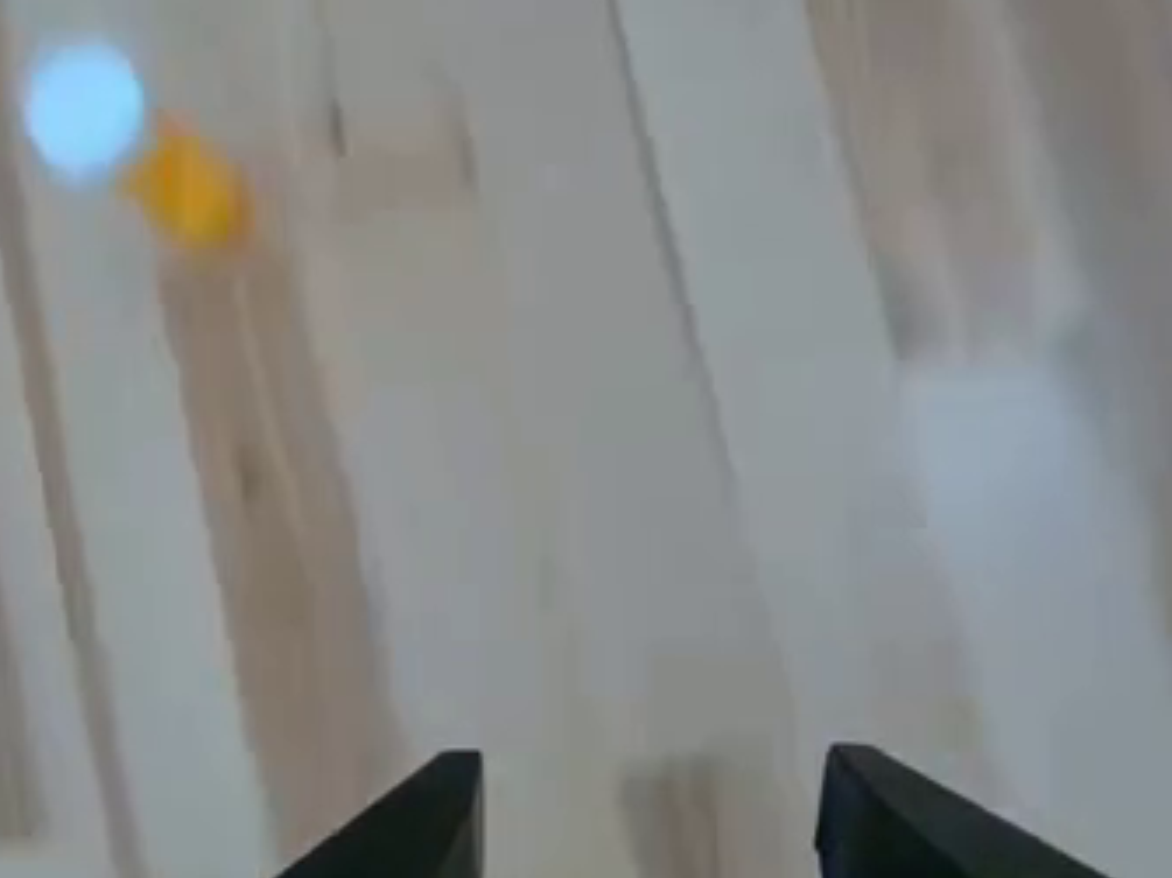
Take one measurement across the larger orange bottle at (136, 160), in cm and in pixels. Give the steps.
Physical size ≈ 6.2 cm
Edge pixels: (40, 61), (220, 247)
Size in the image = √((220 − 40)² + (247 − 61)²) = 259 px
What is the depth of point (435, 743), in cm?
27.9
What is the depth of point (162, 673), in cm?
29.2
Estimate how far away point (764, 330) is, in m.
0.270
